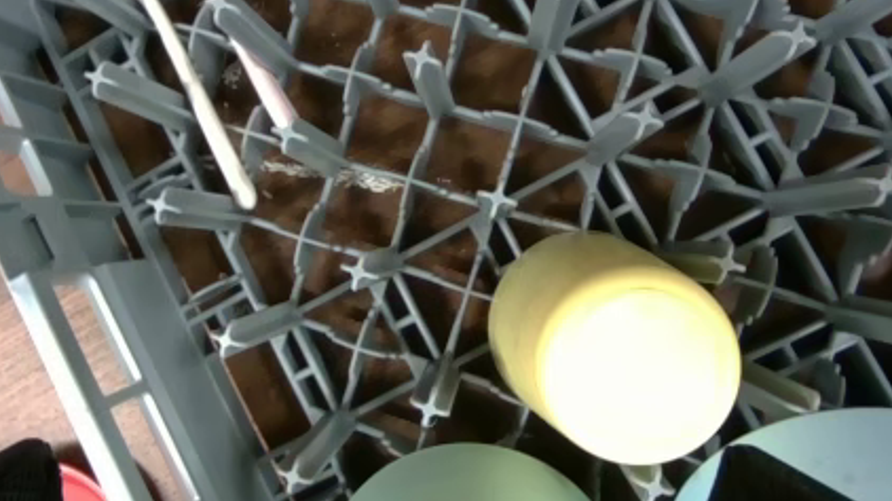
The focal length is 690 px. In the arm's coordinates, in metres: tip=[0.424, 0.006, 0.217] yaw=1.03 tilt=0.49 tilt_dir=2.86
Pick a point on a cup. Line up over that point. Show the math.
Cup: pixel (616, 343)
Where the gripper would land: (451, 323)
Error right in the image: about 0.051 m
Error up in the image: about 0.006 m, ignoring height (the point only appears below the landing spot because of the viewpoint)
Image right, in the arm's axes = (cos(yaw), sin(yaw)) = (cos(1.03), sin(1.03)) = (0.515, 0.857)
Image up, in the arm's axes = (-sin(yaw), cos(yaw)) = (-0.857, 0.515)
Move = error right * image right + error up * image up = 0.051 * (0.515, 0.857) + 0.006 * (-0.857, 0.515) = (0.021, 0.047) m
New position = tip + move = (0.424, 0.006) + (0.021, 0.047) = (0.445, 0.053) m
Length of the move = sqrt(0.021^2 + 0.047^2) = 0.051 m
Lined up before the move (within 0.02 m)? 0.051 >= 0.02, so no
